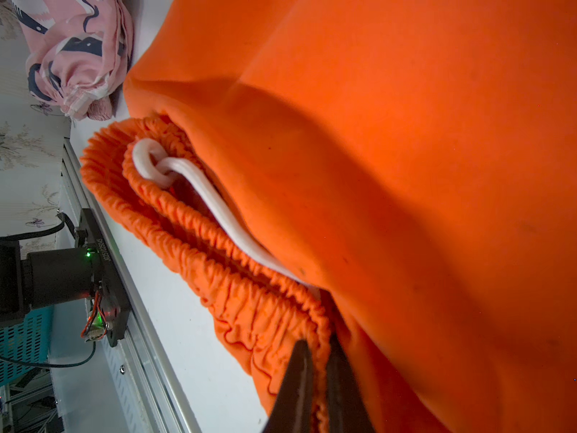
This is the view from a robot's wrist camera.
Input: Give me the range from the camera to the spot at column 164, row 391. Answer in a sentence.
Output: I'd estimate 24.6 centimetres.
Input: Give me the range from the camera to the spot at column 353, row 364. Answer in a sentence.
Output: I'd estimate 7.0 centimetres.
Input: Give me the range from the camera to the spot at column 106, row 385. Answer in a sentence.
Output: I'd estimate 35.8 centimetres.
Input: Give me the range from the camera to the spot at column 395, row 143. Answer in a sentence.
Output: I'd estimate 8.2 centimetres.
Input: Give me the range from the camera to the spot at column 243, row 396. Answer in a sentence.
Output: I'd estimate 16.5 centimetres.
Input: Give me the range from the camera to the spot at column 467, row 213. Answer in a sentence.
Output: I'd estimate 7.1 centimetres.
Input: Along the viewing direction, how far away is the spot at column 459, row 49? Answer in a sentence.
Output: Its depth is about 6.9 centimetres.
